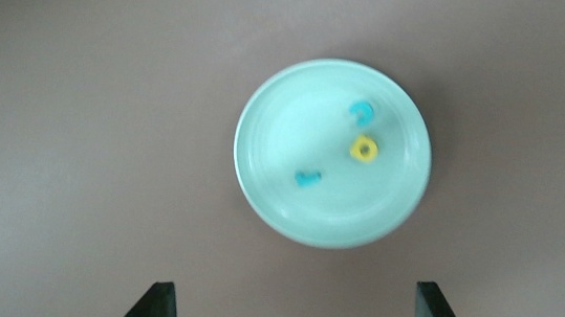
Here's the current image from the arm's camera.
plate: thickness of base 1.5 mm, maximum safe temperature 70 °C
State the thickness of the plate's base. The plate's base is 1.5 mm thick.
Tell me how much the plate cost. I can't tell the plate's price from the photo.
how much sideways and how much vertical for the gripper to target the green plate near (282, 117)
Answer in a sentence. Move 32mm left and 60mm up.
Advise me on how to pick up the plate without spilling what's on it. Grip it gently by the rim and keep it level so the small pieces don't slide off.
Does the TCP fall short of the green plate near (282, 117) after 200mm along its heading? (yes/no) yes
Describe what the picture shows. A round, pale aqua plate holding one small yellow ring-shaped piece and two small blue pieces sits on a plain greyish-brown surface, with two dark gripper tips at the bottom edge.
